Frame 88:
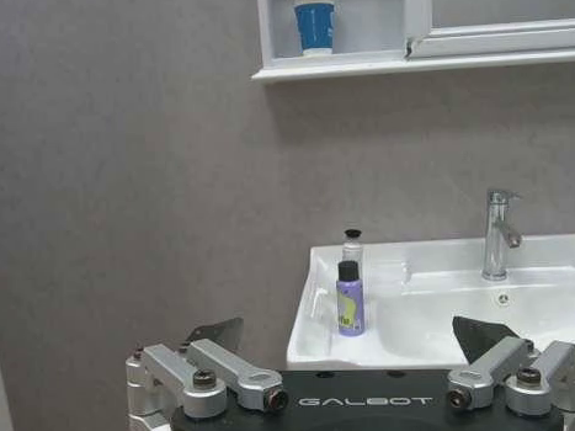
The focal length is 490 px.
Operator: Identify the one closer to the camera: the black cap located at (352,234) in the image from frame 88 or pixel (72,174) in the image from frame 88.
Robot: Pretty sure it's the black cap located at (352,234) in the image from frame 88.
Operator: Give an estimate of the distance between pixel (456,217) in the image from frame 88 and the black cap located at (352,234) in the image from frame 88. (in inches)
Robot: About 12.1 in, straight-line.
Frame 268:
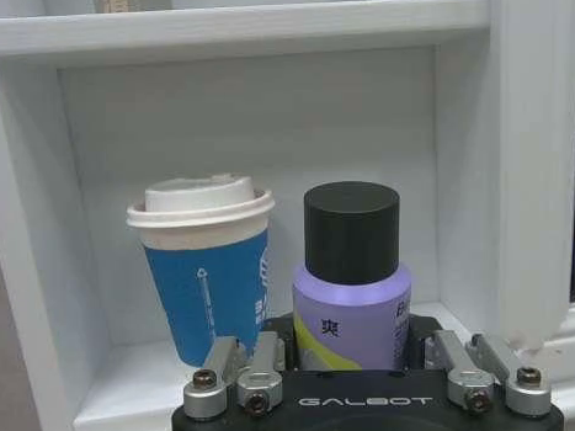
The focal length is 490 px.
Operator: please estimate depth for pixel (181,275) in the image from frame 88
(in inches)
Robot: 46.0 in from the camera.
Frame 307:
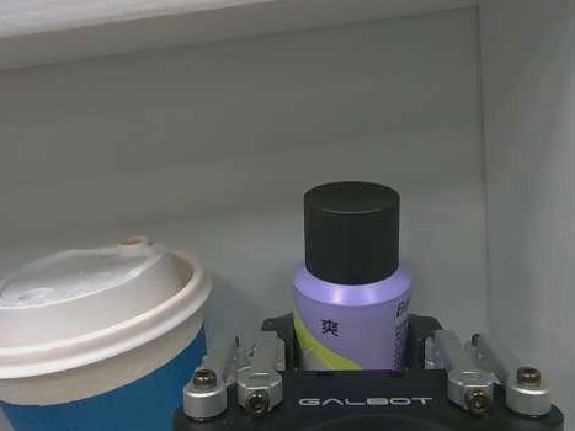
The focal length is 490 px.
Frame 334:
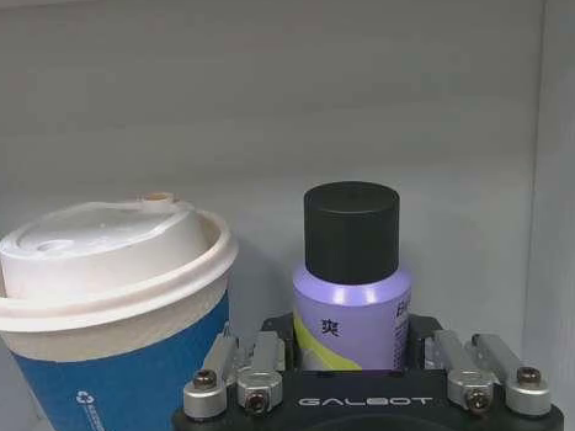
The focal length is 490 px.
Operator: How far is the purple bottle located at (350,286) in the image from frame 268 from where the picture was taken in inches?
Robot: Maybe 6.7 in.
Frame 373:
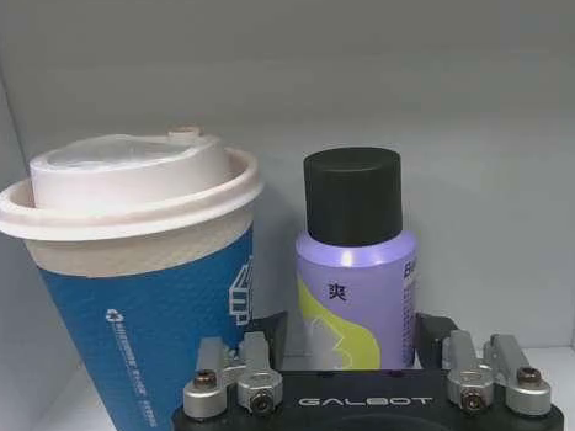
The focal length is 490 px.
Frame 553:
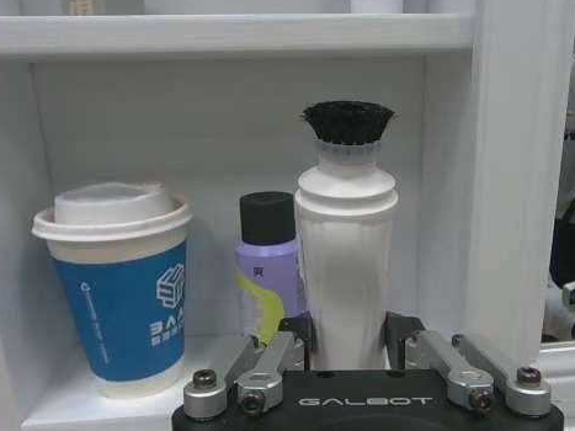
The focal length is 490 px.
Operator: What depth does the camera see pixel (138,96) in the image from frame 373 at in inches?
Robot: 8.7 in from the camera.
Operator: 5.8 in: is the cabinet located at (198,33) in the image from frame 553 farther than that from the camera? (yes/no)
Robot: yes
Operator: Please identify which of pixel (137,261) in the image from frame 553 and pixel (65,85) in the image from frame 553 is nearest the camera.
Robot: Pixel (137,261) in the image from frame 553 is closer.
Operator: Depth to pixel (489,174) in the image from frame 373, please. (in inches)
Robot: Somewhere near 8.6 in.
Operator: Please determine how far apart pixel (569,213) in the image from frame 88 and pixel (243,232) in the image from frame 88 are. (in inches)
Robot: My estimate is 29.0 in.
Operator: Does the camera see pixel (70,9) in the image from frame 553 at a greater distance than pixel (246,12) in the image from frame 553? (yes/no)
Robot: no
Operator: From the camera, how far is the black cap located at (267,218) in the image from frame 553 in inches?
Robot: Close to 11.7 in.
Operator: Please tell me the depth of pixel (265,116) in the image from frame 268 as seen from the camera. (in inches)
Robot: It's roughly 13.5 in from the lens.
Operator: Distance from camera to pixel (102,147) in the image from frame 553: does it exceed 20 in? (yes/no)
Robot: no
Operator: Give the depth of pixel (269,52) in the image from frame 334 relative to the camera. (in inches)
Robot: 8.2 in or so.
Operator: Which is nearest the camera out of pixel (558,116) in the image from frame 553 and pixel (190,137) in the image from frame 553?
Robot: It's pixel (558,116) in the image from frame 553.
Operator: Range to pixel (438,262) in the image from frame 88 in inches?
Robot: About 41.6 in from the camera.
